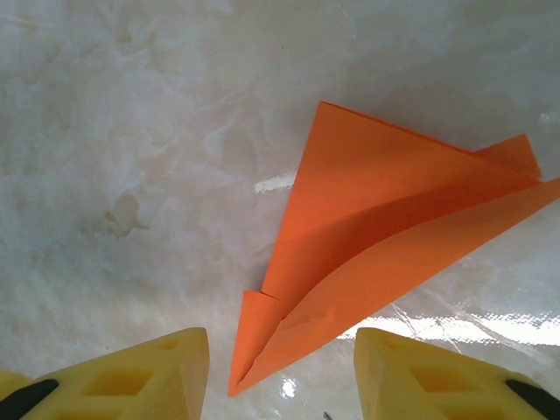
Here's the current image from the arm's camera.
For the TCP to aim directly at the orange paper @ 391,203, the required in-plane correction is 45 mm right and 15 mm up.
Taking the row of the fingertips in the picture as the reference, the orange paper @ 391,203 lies above it.
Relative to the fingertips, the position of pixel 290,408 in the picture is lower.
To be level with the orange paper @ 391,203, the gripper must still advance 60 mm.
